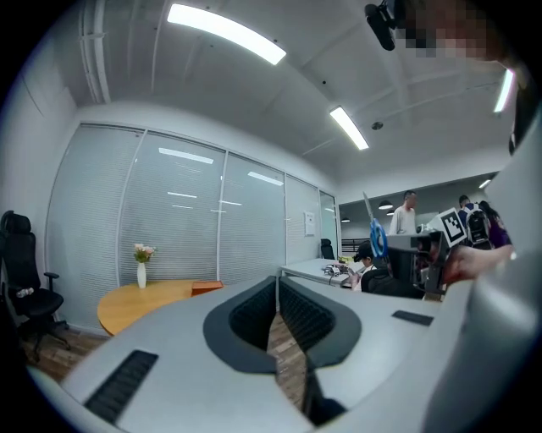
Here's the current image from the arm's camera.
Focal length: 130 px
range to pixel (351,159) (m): 3.427
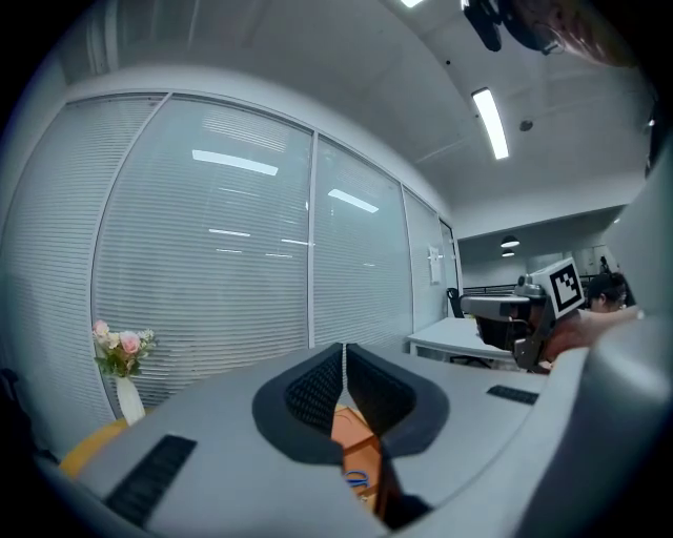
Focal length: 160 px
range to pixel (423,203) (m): 2.007
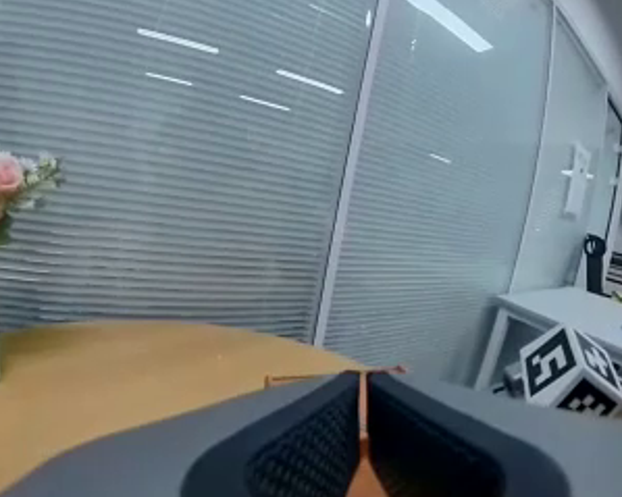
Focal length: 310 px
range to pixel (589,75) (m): 1.467
